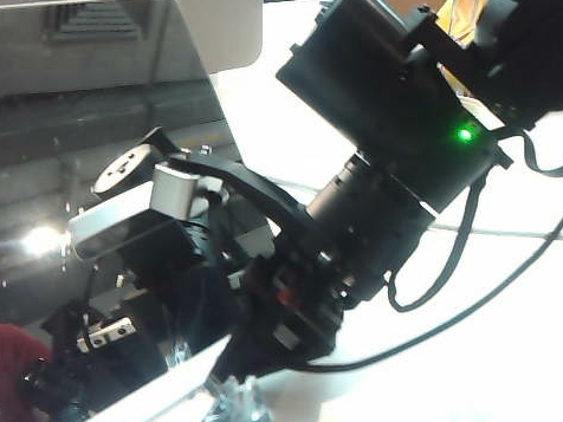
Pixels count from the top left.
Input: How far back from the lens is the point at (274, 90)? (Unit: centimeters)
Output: Approx. 86.0 cm
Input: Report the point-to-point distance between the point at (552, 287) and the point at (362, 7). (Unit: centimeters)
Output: Approx. 28.2 cm
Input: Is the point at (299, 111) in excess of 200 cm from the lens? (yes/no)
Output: No
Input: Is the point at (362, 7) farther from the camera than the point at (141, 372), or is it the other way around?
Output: The point at (141, 372)
